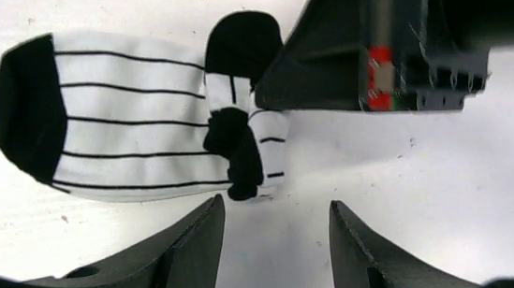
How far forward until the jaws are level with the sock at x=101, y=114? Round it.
0.06 meters.
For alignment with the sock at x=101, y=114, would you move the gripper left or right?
The sock at x=101, y=114? left.
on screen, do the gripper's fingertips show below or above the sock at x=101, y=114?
In the image, the gripper's fingertips are below the sock at x=101, y=114.
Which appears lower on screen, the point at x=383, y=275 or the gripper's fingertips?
In the image, the point at x=383, y=275 appears lower than the gripper's fingertips.
